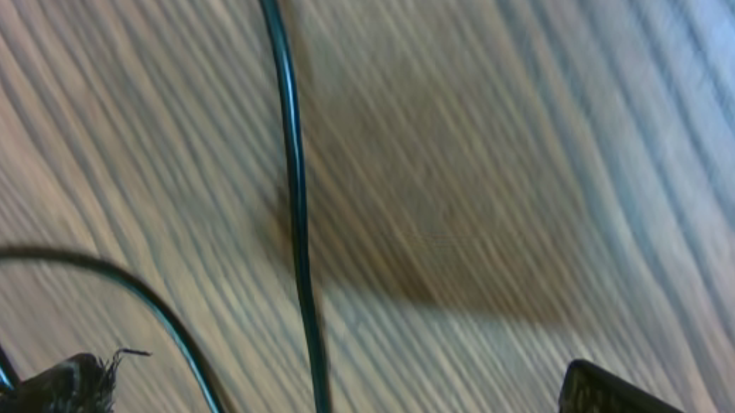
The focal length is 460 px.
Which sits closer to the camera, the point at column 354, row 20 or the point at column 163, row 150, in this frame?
the point at column 354, row 20
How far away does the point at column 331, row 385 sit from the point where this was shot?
roughly 165 millimetres
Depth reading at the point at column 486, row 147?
roughly 133 millimetres
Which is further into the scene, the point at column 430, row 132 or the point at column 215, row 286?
the point at column 215, row 286
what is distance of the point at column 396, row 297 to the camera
roughly 151 millimetres
